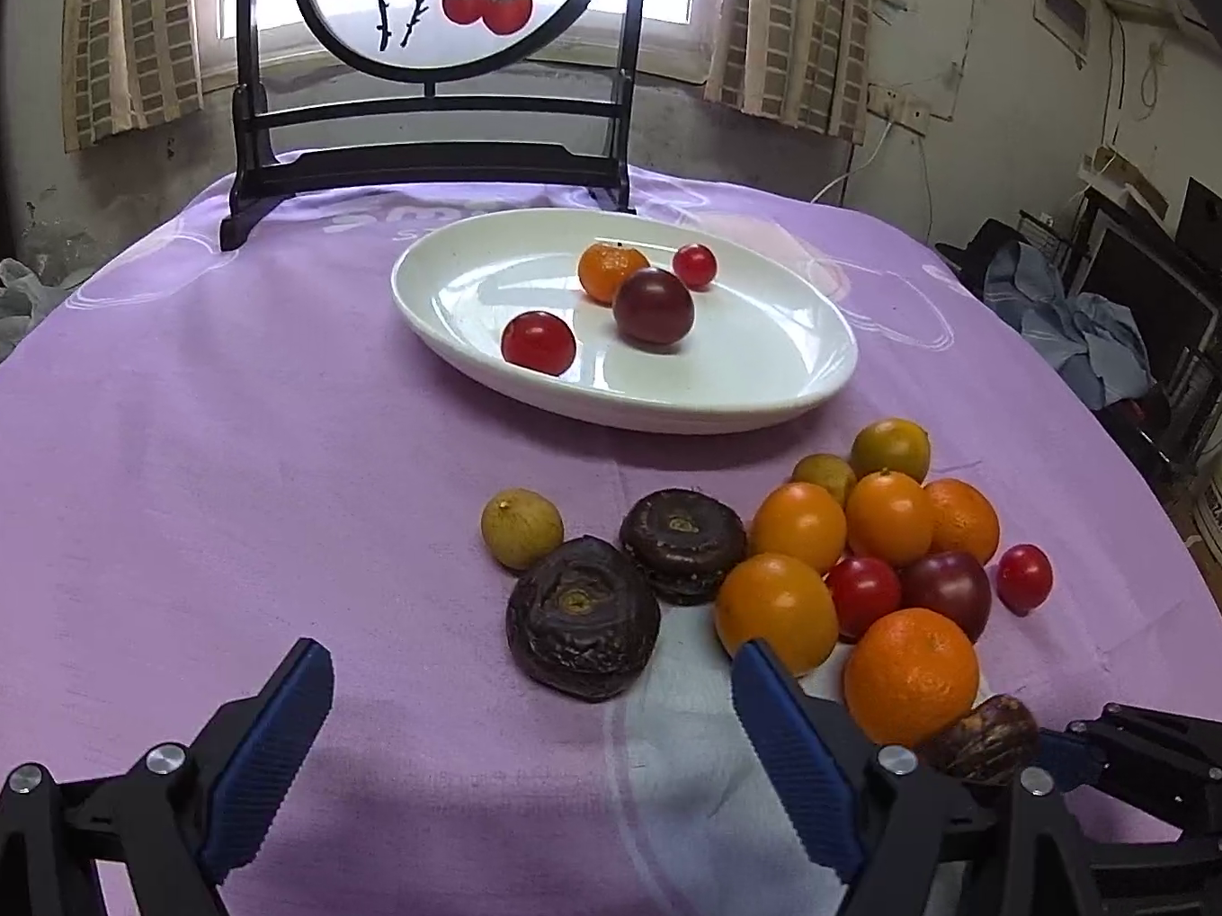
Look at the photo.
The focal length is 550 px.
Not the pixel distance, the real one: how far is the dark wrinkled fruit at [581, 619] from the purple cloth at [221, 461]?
~16.1 cm.
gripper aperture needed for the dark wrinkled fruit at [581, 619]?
~4.4 cm.
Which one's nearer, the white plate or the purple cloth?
The purple cloth.
